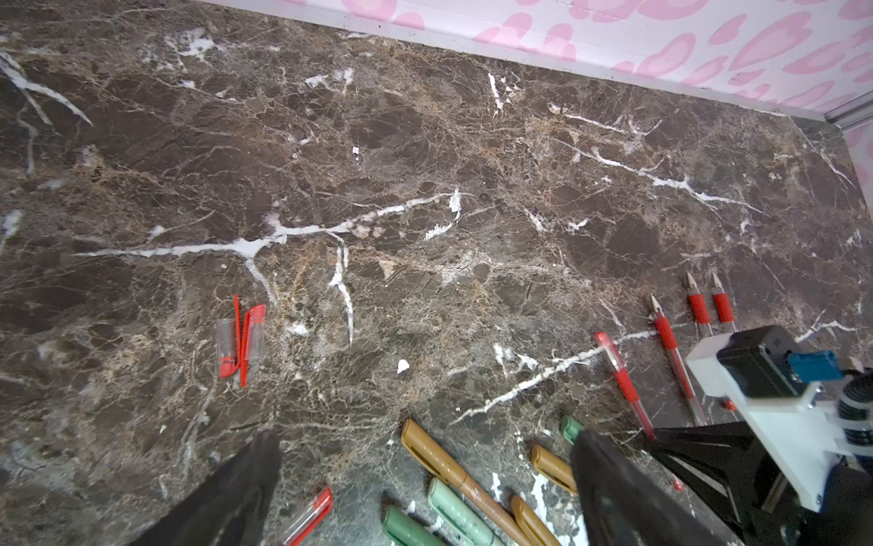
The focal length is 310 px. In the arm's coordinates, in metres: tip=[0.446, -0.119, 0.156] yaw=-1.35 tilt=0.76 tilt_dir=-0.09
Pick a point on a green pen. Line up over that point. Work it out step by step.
Green pen: pixel (444, 501)
Spot straight below the gripper: (372, 391)
Error right in the picture ≈ 0.052 m
Error up in the picture ≈ -0.070 m
Picture right, in the arm's axes = (cos(yaw), sin(yaw)) = (cos(-1.35), sin(-1.35)) = (0.219, -0.976)
Picture up, in the arm's axes = (-sin(yaw), cos(yaw)) = (0.976, 0.219)
Move = error right × picture right + error up × picture up = 0.052 × (0.219, -0.976) + (-0.070) × (0.976, 0.219) = (-0.057, -0.066) m
Target = tip + move = (0.446, -0.119) + (-0.057, -0.066) = (0.389, -0.185) m
Length of the move = √((-0.057)² + (-0.066)²) = 0.087 m
Already lined up (within 0.02 m)? 0.087 ≥ 0.02, so no
